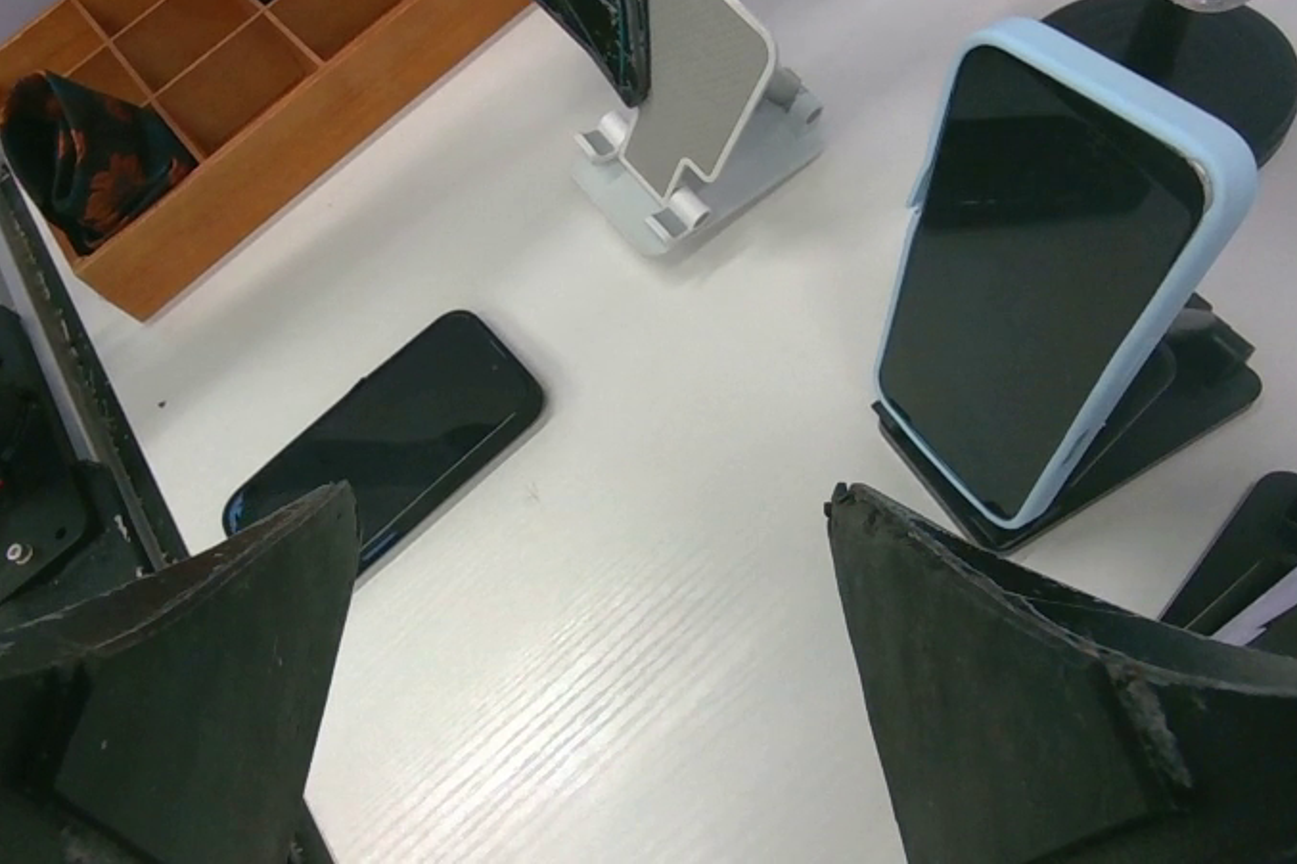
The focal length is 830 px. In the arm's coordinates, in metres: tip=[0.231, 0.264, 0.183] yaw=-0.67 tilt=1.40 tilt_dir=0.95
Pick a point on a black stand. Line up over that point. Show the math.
Black stand: pixel (1217, 58)
Spot straight below the gripper: (723, 678)
Error right in the image ≈ 0.223 m
Error up in the image ≈ 0.232 m
Image right, in the arm's axes = (cos(yaw), sin(yaw)) = (cos(-0.67), sin(-0.67)) = (0.784, -0.621)
Image up, in the arm's axes = (-sin(yaw), cos(yaw)) = (0.621, 0.784)
Move = error right × image right + error up × image up = 0.223 × (0.784, -0.621) + 0.232 × (0.621, 0.784) = (0.319, 0.043) m
Goal = tip + move = (0.231, 0.264) + (0.319, 0.043) = (0.550, 0.307) m
Length of the move = √(0.319² + 0.043²) = 0.322 m
Lined up to begin with (within 0.02 m)? 0.322 ≥ 0.02, so no
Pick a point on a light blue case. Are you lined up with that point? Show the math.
Light blue case: pixel (1188, 131)
Spot straight below the gripper: (723, 678)
Error right in the image ≈ 0.119 m
Error up in the image ≈ 0.067 m
Image right, in the arm's axes = (cos(yaw), sin(yaw)) = (cos(-0.67), sin(-0.67)) = (0.784, -0.621)
Image up, in the arm's axes = (-sin(yaw), cos(yaw)) = (0.621, 0.784)
Move = error right × image right + error up × image up = 0.119 × (0.784, -0.621) + 0.067 × (0.621, 0.784) = (0.135, -0.021) m
Goal = tip + move = (0.231, 0.264) + (0.135, -0.021) = (0.366, 0.243) m
Length of the move = √(0.135² + (-0.021)²) = 0.137 m
Lined up (within 0.02 m)? 0.137 ≥ 0.02, so no
